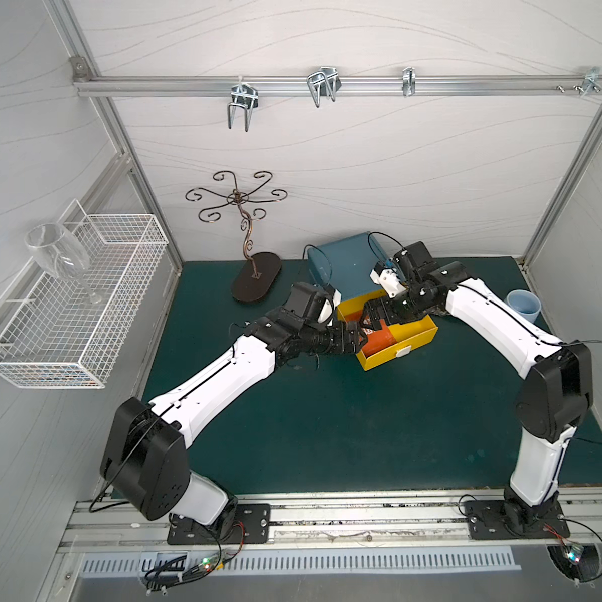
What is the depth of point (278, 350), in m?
0.573
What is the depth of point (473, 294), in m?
0.600
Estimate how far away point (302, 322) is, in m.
0.629
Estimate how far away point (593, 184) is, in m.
0.965
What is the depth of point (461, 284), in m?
0.612
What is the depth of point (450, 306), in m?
0.629
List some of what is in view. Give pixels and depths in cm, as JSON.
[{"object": "brown metal jewelry stand", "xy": [258, 272], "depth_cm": 117.0}]
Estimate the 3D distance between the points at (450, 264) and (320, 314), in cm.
25.3
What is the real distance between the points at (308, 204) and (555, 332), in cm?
85.0
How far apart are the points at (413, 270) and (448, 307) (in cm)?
10.6
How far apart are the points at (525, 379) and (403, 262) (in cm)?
31.1
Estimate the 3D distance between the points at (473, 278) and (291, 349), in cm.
32.9
